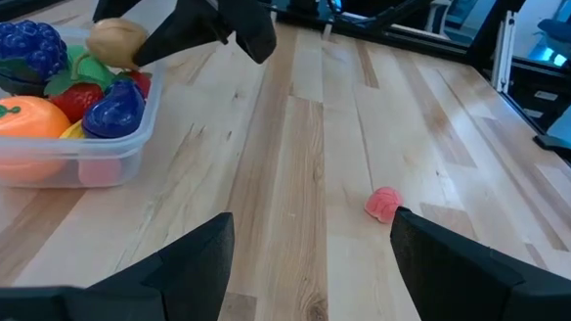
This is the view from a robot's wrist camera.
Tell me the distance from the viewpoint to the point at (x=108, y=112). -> 20.5 centimeters.
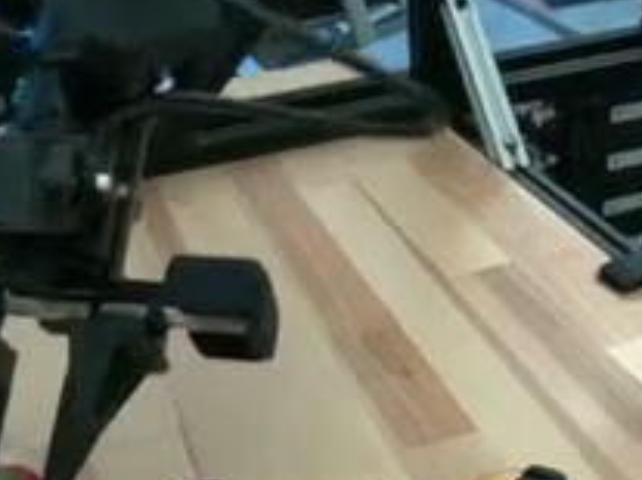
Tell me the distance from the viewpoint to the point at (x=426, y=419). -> 48.6 centimeters.
